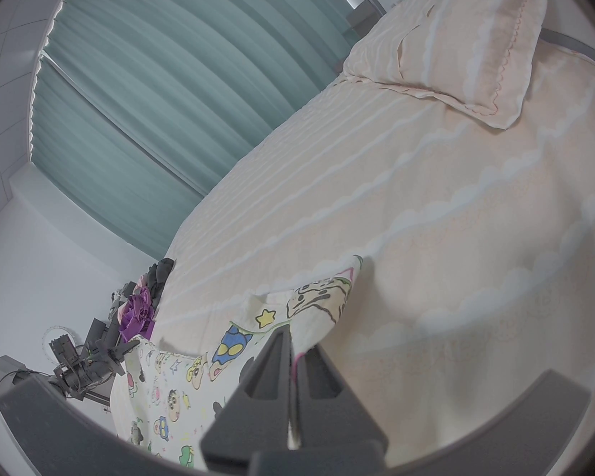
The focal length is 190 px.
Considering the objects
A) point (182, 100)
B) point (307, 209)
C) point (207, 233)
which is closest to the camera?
point (307, 209)

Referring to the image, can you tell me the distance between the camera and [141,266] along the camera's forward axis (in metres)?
2.02

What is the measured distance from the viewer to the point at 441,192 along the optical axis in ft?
0.42

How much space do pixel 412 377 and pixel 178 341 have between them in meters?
0.39

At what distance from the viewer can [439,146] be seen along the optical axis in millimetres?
147

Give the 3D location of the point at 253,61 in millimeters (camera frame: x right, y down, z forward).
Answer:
(-259, -1075, 832)

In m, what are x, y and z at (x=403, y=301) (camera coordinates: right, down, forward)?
(0.071, 0.042, 0.111)

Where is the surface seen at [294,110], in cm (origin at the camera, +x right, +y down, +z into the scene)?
(-1.1, -84.6, 107.1)

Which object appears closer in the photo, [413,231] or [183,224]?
[413,231]

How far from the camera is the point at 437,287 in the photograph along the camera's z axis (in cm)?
10.1

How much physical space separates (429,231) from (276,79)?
1.29 m

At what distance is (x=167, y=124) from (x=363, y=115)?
57.57 inches

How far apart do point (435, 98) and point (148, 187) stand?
6.713 ft

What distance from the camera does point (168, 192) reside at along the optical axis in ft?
4.82

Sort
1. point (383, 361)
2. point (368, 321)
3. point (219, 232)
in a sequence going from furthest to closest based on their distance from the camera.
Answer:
point (219, 232), point (368, 321), point (383, 361)

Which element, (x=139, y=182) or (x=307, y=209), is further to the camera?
(x=139, y=182)

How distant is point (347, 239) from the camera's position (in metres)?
0.17

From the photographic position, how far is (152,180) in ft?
4.47

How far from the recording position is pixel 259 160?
67.9cm

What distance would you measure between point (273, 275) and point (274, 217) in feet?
0.38

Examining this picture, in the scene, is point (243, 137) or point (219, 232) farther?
point (243, 137)

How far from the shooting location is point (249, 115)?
3.542 feet

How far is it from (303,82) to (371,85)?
86.6 cm
